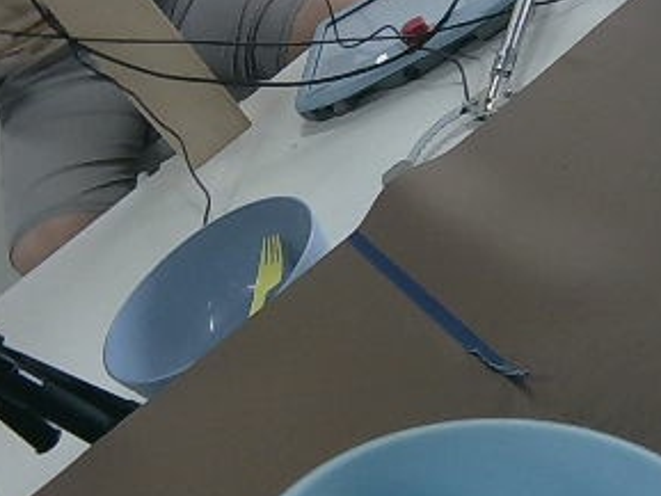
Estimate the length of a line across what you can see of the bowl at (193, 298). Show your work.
Actual size: about 19.6 cm
Edges: (107, 371), (305, 204)
Size in the image = sqrt((305 - 107)^2 + (371 - 204)^2) = 259 px
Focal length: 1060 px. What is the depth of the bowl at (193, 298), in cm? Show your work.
Depth = focal length * actual size / size in the image = 1060 * 19.6 / 259 = 80.2 cm
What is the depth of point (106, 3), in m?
1.196
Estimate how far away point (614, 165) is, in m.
0.621
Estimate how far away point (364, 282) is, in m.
0.675
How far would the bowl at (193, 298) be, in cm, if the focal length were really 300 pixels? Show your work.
Depth = focal length * actual size / size in the image = 300 * 19.6 / 259 = 22.7 cm
